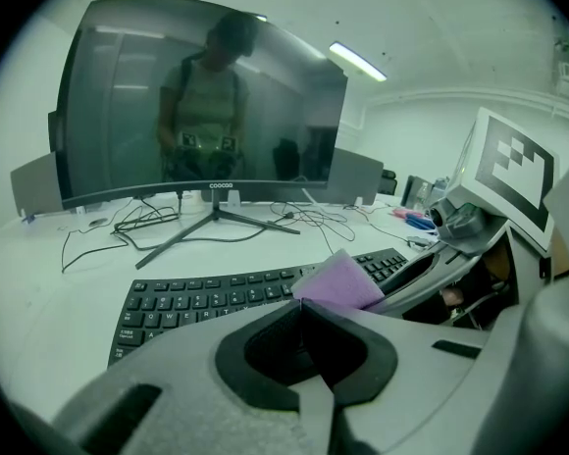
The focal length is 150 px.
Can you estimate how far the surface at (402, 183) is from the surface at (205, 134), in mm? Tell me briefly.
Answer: About 3522 millimeters apart.
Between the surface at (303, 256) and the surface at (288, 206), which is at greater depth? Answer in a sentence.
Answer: The surface at (288, 206), it's more distant.
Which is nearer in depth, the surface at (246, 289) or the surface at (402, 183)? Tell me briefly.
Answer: Looks like the surface at (246, 289).
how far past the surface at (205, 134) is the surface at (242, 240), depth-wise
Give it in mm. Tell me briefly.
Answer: Close to 87 millimeters.
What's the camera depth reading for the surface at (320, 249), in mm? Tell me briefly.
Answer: 307 millimeters, roughly.
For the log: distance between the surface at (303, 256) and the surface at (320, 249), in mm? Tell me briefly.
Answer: roughly 49 millimeters
